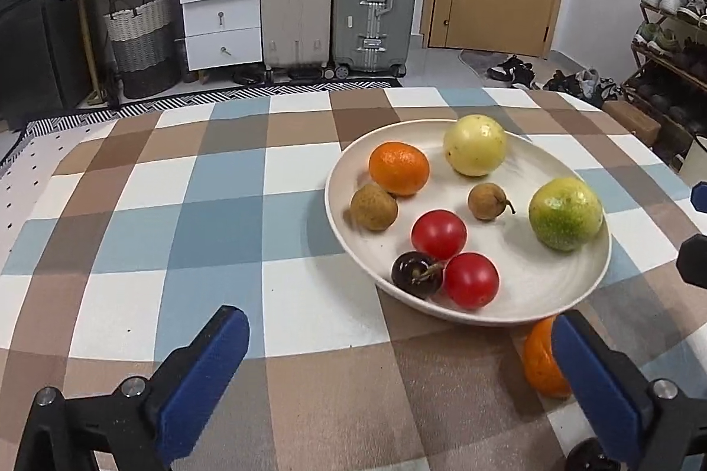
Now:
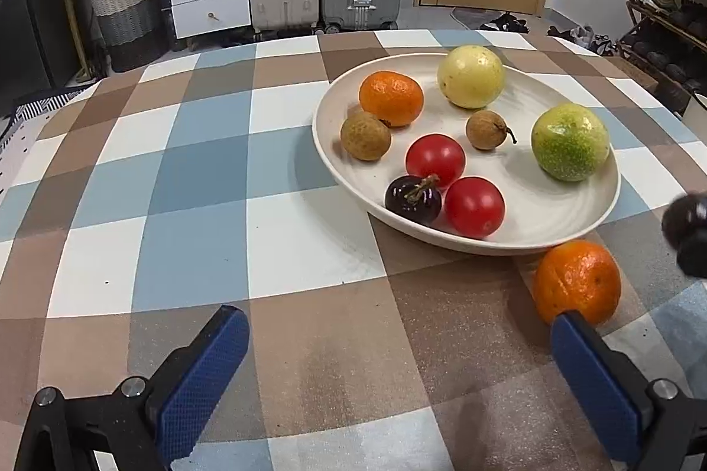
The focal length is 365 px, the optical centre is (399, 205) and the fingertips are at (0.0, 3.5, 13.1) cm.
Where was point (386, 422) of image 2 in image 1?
[386, 470]
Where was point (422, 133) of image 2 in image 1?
[427, 207]
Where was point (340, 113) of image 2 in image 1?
[350, 181]
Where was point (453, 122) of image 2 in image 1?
[456, 190]
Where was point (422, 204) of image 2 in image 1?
[425, 280]
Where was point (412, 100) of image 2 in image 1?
[418, 172]
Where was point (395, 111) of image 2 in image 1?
[402, 182]
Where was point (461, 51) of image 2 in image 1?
[466, 121]
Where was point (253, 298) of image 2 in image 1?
[269, 357]
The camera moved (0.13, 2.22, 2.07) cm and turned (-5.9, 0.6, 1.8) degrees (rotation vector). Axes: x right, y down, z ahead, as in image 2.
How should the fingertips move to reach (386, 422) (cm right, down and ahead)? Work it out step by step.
Match in image 1: (386, 470)
Lens distortion: too large to triangulate
Estimated depth ≈ 14.4 cm
Right of the camera ≈ -0.6 cm
Down from the camera ≈ 9.9 cm
Offset = (right, down, depth) − fingertips = (-0.6, 9.9, 14.4) − (0.0, 3.5, 13.1) = (-0.6, 6.4, 1.3) cm
Between the fingers? no
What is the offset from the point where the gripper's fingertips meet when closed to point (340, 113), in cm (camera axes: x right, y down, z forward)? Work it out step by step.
Match in image 1: (350, 181)
Lens distortion: too large to triangulate
Estimated depth ≈ 27.9 cm
Right of the camera ≈ -4.7 cm
Down from the camera ≈ -7.3 cm
Offset = (right, down, depth) − fingertips = (-4.7, -7.3, 27.9) − (0.0, 3.5, 13.1) = (-4.7, -10.8, 14.8) cm
Between the fingers? no
